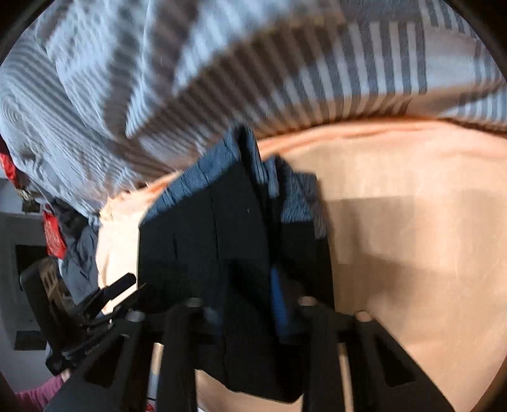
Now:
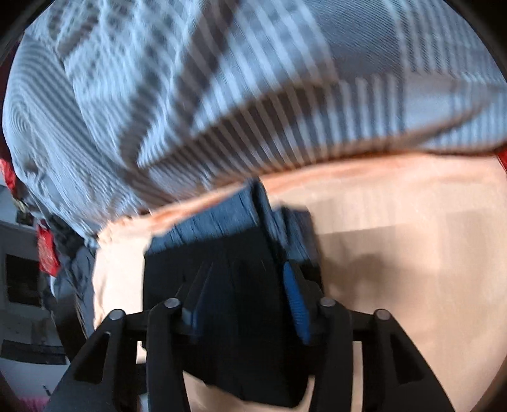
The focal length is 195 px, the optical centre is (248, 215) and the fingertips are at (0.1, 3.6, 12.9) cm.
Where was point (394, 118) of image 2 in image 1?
[412, 72]
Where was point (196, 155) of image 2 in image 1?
[184, 116]
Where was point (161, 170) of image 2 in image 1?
[151, 138]
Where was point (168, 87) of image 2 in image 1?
[143, 45]
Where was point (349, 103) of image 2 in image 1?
[360, 51]
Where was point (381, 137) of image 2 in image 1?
[397, 94]
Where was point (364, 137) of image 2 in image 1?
[378, 92]
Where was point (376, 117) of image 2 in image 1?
[393, 70]
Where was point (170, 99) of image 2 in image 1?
[145, 56]
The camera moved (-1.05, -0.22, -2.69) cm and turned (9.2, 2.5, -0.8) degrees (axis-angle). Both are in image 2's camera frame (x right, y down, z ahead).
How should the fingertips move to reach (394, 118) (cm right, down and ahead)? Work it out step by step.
Match in image 1: (412, 72)
Lens distortion: too large to triangulate
Depth by eye ~ 11.5 cm
Right of the camera ~ 12.3 cm
Down from the camera ~ -8.3 cm
From the fingertips = (right, down, depth) - fingertips = (12.3, -8.3, 11.5) - (0.1, 3.6, 12.9) = (12.2, -11.9, -1.4) cm
Between the fingers? no
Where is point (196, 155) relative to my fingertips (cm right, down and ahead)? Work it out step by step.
Match in image 1: (184, 116)
Lens distortion: too large to triangulate
Depth by eye ~ 20.1 cm
Right of the camera ~ -5.7 cm
Down from the camera ~ -6.6 cm
From the fingertips = (right, down, depth) - fingertips = (-5.7, -6.6, 20.1) - (0.1, 3.6, 12.9) = (-5.8, -10.2, 7.2) cm
Between the fingers? no
